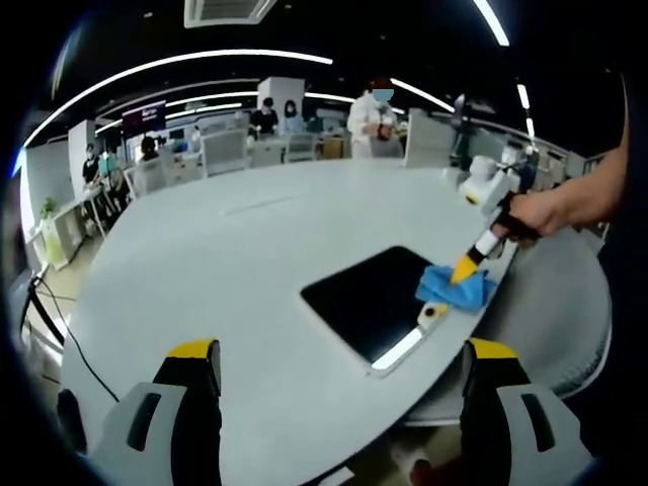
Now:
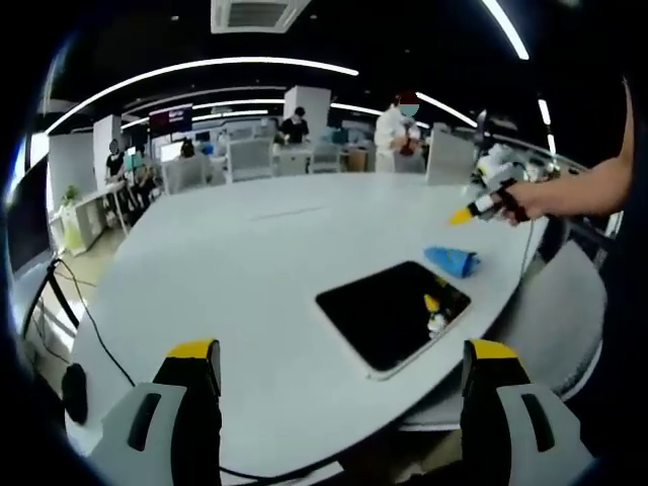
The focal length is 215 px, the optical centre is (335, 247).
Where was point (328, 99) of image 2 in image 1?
[302, 89]
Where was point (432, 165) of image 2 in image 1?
[411, 149]
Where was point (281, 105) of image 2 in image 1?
[255, 97]
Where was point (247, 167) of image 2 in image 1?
[222, 161]
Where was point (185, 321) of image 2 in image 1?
[166, 329]
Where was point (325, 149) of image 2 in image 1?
[300, 138]
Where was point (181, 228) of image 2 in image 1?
[157, 229]
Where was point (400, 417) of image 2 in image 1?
[404, 415]
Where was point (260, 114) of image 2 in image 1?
[234, 108]
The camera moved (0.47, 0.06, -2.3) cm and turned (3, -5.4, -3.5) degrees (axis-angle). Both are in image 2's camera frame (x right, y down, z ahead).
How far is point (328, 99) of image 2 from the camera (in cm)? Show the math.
In image 1: (302, 89)
Lens distortion: too large to triangulate
Depth by eye ≈ 436.5 cm
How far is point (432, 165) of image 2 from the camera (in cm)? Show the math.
In image 1: (411, 149)
Lens distortion: too large to triangulate
Depth by eye ≈ 118.7 cm
